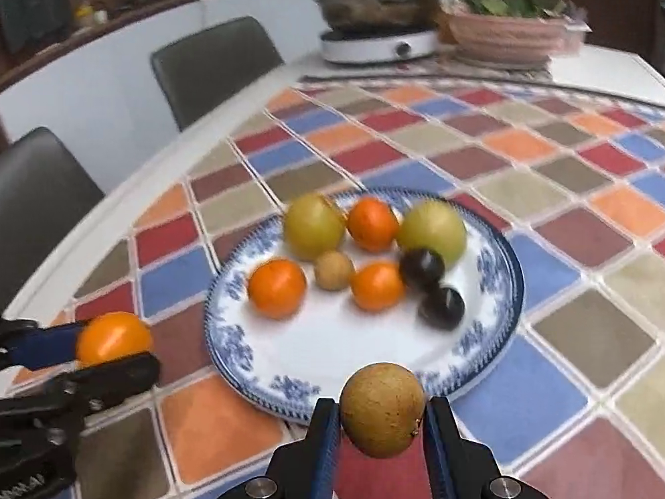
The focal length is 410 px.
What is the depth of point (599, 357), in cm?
22.9
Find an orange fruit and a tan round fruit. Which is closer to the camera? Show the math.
Orange fruit: at (276, 283), depth ~ 25.5 cm
Tan round fruit: at (384, 401), depth ~ 11.0 cm
Depths: 11.0 < 25.5
Closer to the camera: tan round fruit
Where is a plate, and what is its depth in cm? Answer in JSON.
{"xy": [294, 362], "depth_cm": 24.4}
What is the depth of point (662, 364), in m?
0.22
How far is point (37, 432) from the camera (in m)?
0.09
